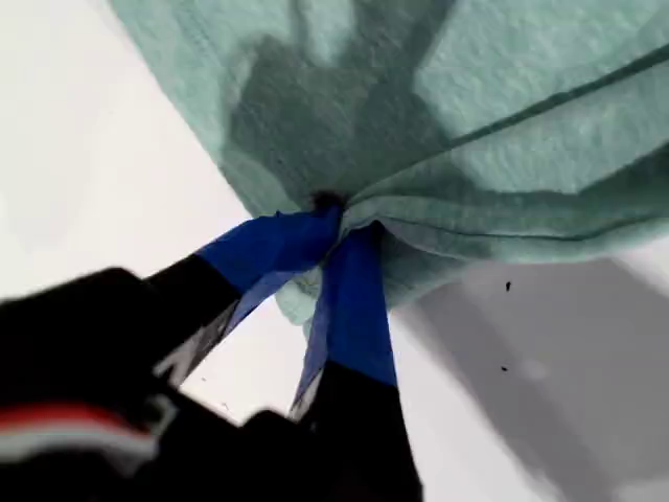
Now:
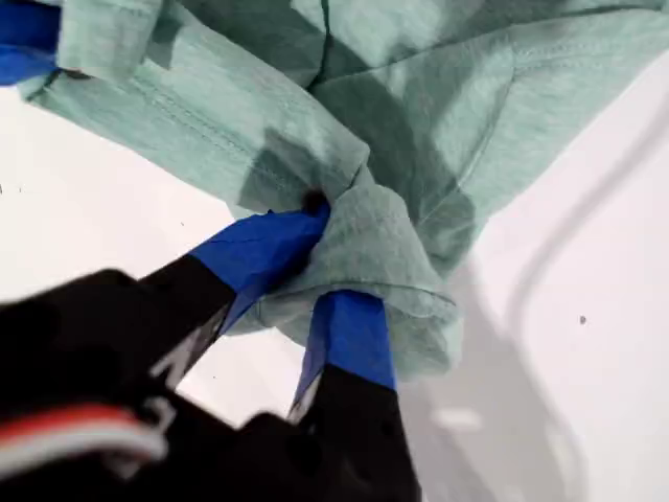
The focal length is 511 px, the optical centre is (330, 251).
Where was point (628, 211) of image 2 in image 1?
out of view
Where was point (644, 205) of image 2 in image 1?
out of view
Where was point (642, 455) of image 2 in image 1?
out of view
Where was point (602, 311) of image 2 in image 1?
out of view
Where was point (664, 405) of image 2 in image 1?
out of view
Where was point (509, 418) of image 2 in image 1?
out of view
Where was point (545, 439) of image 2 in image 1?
out of view
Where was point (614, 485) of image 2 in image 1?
out of view
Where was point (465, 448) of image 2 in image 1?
out of view
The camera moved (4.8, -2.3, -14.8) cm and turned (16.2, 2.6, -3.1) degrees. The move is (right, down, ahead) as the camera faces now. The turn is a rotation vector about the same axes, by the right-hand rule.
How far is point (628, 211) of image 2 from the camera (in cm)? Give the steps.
Same point in image 1: out of view, so can't triangulate
Depth by eye: about 19.2 cm
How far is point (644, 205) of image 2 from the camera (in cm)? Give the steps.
Same point in image 1: out of view, so can't triangulate
Depth by eye: about 18.9 cm
